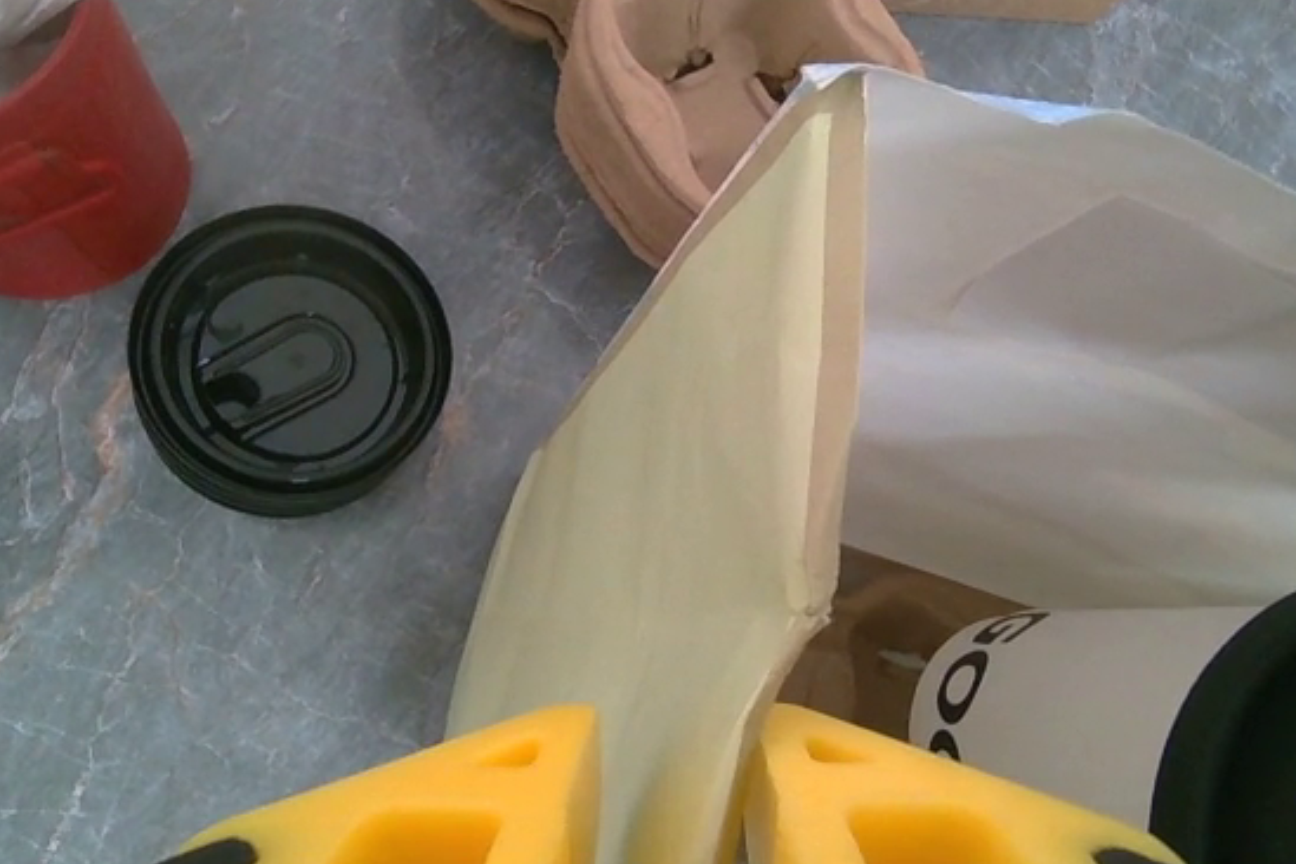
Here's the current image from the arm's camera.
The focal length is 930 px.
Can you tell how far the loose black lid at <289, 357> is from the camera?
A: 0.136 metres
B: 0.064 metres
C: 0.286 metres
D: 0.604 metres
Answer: C: 0.286 metres
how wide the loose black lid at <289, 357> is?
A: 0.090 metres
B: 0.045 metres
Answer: A: 0.090 metres
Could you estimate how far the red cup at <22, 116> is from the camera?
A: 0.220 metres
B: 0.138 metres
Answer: A: 0.220 metres
